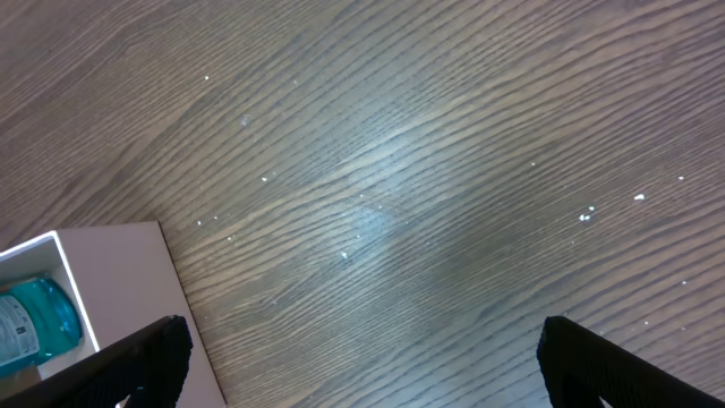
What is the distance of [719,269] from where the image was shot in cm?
27.8

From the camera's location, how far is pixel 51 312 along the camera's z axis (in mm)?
338

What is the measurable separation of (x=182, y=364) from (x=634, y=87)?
0.349 metres

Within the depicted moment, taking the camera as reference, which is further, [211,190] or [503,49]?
[211,190]

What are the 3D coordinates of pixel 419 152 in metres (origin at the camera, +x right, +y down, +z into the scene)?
(0.051, -0.043, 0.312)

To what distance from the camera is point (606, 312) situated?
0.953ft

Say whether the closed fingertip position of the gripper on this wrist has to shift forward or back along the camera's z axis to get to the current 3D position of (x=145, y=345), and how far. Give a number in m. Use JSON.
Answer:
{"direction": "back", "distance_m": 0.017}

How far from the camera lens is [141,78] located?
13.87 inches

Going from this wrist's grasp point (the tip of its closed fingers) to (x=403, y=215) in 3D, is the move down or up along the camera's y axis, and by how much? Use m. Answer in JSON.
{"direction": "up", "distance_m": 0.024}

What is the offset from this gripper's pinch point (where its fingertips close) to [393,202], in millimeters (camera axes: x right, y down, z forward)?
(30, -35, 221)

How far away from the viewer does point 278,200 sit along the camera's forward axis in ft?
1.089

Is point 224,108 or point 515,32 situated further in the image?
point 224,108

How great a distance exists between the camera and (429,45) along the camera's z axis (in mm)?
309

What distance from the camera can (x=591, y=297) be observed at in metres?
0.292

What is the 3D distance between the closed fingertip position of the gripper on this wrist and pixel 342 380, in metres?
0.261

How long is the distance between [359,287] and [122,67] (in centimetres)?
31.1

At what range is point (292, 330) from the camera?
33.2 centimetres

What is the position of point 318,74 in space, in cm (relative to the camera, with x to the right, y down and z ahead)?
(-3.6, -11.3, 32.4)

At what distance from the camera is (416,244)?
1.027ft

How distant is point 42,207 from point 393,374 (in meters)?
0.386

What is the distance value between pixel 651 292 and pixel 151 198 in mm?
442

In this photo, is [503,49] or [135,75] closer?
[503,49]

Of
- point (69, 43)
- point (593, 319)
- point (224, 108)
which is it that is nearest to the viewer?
point (593, 319)

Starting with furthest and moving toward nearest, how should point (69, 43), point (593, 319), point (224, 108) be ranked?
point (69, 43)
point (224, 108)
point (593, 319)

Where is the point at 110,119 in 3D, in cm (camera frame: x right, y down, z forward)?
(-24.5, -8.2, 35.8)

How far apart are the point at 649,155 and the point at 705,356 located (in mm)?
159

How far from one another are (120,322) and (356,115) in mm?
244
